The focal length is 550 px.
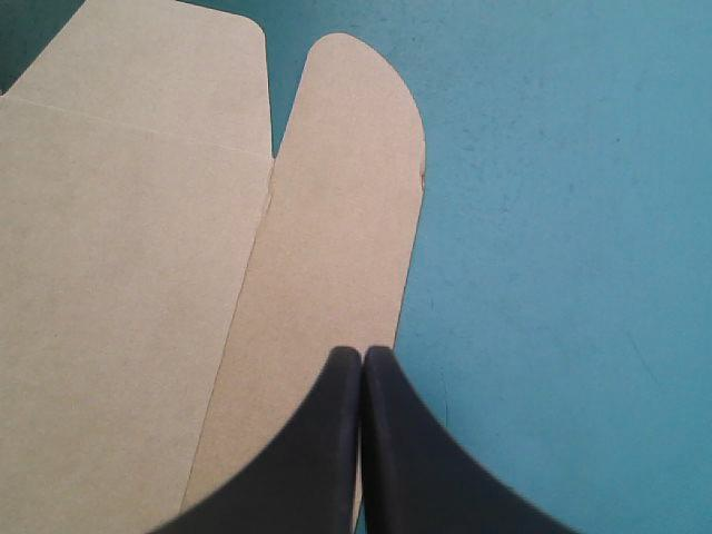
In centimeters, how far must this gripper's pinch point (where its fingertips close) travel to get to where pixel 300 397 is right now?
20.9

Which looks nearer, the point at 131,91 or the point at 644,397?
the point at 644,397

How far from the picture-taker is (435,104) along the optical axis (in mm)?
363

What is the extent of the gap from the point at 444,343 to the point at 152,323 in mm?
176

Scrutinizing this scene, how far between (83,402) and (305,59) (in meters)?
0.256

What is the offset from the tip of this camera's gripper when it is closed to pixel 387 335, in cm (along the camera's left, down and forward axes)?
(-1.8, 2.4, 20.5)

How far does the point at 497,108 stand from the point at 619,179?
8.7 cm

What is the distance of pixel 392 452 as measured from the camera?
78mm

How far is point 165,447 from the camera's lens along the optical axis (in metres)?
0.315

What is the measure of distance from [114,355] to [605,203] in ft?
1.021

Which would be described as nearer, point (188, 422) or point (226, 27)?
point (188, 422)

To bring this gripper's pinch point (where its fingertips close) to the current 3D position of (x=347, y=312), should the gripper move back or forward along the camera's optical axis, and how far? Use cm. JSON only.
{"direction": "forward", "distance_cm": 21.0}

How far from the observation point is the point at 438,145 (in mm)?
356

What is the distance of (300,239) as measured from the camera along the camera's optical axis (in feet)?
1.132

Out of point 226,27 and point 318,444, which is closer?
point 318,444

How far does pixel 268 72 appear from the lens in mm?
376

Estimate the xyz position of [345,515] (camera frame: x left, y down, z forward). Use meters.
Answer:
(0.001, 0.031, 0.063)

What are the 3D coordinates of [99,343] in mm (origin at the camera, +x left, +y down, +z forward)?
(152, 61, 331)

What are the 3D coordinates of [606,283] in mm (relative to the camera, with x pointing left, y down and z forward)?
(-149, 25, 328)

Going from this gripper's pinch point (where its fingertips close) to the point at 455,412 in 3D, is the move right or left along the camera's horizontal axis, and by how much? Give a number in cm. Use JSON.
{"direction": "right", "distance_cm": 5.6}

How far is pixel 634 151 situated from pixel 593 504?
0.685ft

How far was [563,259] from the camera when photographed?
0.333 m

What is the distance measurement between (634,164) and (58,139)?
0.374m

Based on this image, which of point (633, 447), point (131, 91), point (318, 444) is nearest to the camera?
point (318, 444)

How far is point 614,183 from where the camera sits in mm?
343

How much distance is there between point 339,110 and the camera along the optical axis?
1.200 feet

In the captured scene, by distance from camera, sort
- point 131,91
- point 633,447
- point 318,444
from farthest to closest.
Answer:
point 131,91 > point 633,447 > point 318,444
